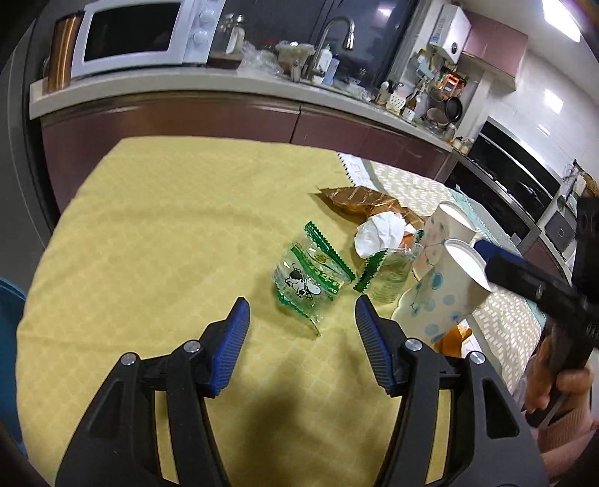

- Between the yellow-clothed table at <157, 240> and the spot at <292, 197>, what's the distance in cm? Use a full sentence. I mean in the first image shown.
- The distance from the yellow-clothed table at <157, 240> to the spot at <292, 197> is 14.9 centimeters.
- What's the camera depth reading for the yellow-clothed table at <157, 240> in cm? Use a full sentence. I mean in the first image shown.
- In camera coordinates, the yellow-clothed table at <157, 240> has a depth of 15.2 centimeters.
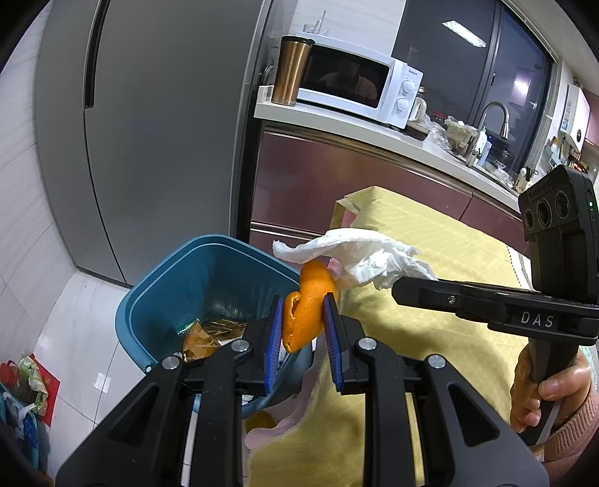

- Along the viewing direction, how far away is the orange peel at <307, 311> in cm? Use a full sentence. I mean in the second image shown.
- The orange peel at <307, 311> has a depth from the camera of 12.3 centimeters.
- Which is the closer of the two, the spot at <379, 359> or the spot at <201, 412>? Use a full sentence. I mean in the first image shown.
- Of the two, the spot at <379, 359> and the spot at <201, 412>, the one nearest the camera is the spot at <201, 412>.
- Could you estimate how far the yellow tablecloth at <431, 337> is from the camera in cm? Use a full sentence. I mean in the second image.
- The yellow tablecloth at <431, 337> lies at roughly 18.5 centimeters from the camera.
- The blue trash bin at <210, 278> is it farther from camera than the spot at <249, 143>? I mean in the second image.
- No
